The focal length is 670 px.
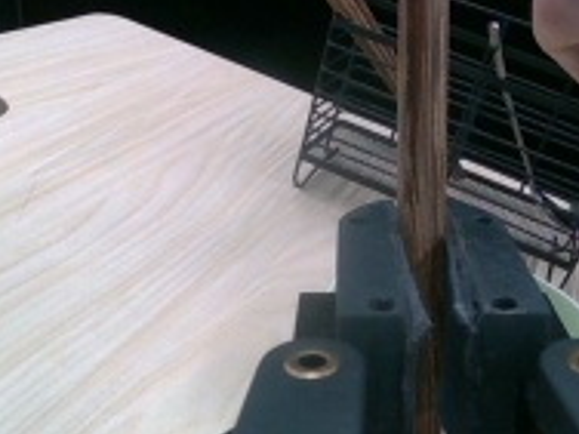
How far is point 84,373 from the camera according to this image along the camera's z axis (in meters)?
0.308

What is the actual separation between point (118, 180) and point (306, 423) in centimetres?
40.2

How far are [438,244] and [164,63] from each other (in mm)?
570

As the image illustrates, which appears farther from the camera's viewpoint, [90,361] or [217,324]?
[217,324]

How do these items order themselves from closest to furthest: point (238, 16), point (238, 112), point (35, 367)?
point (35, 367), point (238, 112), point (238, 16)

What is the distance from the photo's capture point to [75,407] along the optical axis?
293mm

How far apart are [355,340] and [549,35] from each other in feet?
0.432

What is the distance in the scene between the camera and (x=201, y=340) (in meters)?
0.341

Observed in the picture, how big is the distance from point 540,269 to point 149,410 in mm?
290

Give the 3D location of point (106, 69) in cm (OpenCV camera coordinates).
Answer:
(-15.5, -12.6, 58.5)

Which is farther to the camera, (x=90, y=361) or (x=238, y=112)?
(x=238, y=112)

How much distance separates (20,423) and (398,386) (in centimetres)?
24.5

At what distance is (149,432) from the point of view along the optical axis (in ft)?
0.948

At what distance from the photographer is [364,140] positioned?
56.8 cm

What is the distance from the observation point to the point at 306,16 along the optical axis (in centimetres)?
124.2

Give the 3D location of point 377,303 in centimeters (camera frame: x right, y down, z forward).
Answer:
(1.1, 1.0, 8.0)

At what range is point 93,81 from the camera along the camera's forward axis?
0.561 meters

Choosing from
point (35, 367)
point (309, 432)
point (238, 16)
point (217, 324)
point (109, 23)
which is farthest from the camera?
point (238, 16)

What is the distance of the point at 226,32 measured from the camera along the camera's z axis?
1.349 meters

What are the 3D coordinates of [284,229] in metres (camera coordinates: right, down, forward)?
(-0.002, 0.008, 0.444)

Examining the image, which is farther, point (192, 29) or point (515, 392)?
point (192, 29)

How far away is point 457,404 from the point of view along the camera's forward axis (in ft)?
0.262
